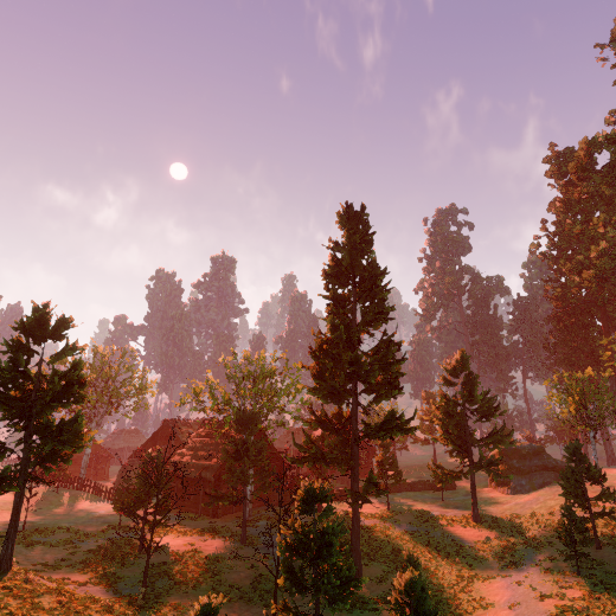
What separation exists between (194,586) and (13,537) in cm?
853

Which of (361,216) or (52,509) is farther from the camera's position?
(52,509)

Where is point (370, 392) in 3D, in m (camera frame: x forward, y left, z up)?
(25.45, -4.32, -5.75)

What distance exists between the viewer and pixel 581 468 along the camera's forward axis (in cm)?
2330

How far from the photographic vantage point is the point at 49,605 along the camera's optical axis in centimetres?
1506

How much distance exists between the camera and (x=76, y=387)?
716 inches

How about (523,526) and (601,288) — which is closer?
(523,526)

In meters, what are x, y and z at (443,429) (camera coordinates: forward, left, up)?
(32.52, -12.04, -10.68)

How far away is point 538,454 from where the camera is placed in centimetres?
3815

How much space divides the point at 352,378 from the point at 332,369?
194 cm

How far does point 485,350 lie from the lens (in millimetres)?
73892

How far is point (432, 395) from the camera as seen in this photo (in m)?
58.8

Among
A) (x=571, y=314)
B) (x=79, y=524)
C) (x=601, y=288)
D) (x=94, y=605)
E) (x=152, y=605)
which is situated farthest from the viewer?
(x=571, y=314)

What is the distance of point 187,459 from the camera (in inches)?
1478

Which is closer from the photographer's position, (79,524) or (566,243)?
(79,524)

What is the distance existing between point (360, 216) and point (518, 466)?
31.2 meters

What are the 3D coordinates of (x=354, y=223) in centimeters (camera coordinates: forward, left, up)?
(2811, -362, 632)

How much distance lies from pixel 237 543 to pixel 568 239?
2020 inches

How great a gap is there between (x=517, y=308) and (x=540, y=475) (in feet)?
139

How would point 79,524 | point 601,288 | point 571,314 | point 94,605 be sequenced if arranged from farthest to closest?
point 571,314
point 601,288
point 79,524
point 94,605

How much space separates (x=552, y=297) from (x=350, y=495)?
47.0m

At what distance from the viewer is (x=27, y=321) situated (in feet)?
62.8

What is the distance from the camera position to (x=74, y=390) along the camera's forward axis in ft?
59.8
